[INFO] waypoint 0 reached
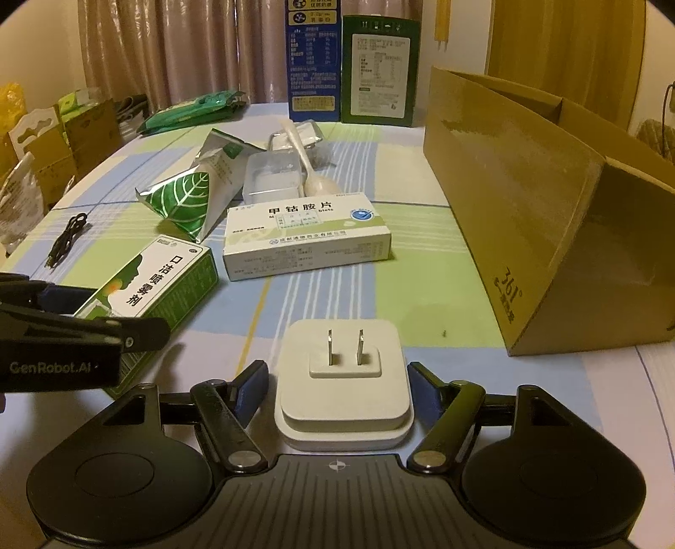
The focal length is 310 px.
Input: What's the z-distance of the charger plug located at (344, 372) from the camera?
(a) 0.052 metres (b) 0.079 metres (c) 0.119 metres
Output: c
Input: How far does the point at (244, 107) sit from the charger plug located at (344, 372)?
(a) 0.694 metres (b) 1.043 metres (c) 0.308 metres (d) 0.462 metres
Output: a
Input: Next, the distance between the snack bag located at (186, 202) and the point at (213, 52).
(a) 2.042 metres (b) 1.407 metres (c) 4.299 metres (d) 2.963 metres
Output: b
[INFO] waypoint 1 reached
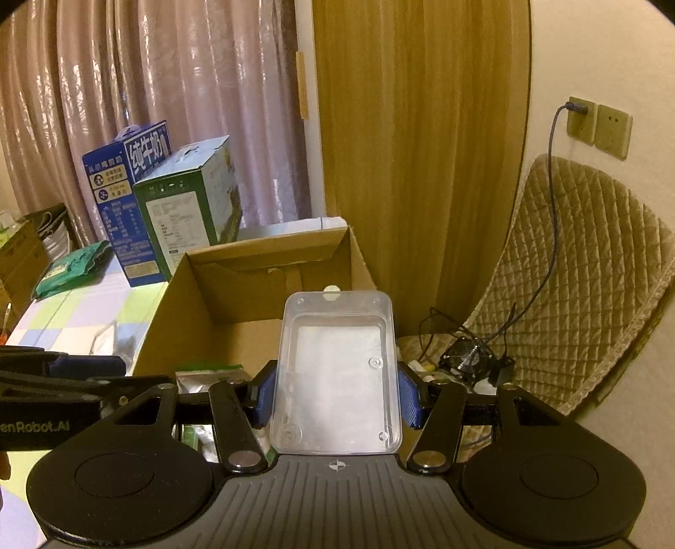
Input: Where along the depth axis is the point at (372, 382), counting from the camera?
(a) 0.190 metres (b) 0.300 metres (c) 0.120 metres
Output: c
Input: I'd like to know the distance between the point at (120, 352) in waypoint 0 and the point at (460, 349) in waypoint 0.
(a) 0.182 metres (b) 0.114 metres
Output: a
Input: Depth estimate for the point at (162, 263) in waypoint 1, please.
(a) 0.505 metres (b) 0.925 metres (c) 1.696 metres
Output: a
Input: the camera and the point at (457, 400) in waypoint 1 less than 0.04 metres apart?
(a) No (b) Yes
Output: a
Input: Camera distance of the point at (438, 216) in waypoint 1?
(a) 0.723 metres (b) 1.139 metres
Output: a
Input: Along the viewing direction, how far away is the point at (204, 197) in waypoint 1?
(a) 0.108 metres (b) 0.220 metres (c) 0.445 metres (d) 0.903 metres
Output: c
